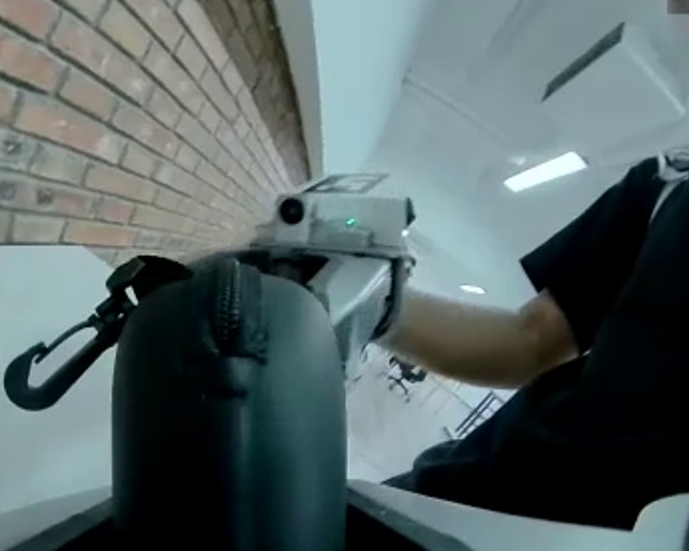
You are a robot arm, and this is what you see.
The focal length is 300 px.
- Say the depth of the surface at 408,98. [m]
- roughly 3.204 m
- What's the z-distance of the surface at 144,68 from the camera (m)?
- roughly 0.417 m
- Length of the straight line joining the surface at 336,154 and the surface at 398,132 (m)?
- roughly 2.443 m
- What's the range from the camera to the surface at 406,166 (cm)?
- roughly 438.1 cm
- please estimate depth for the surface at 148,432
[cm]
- roughly 5.5 cm
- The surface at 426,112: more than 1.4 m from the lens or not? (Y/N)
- Y
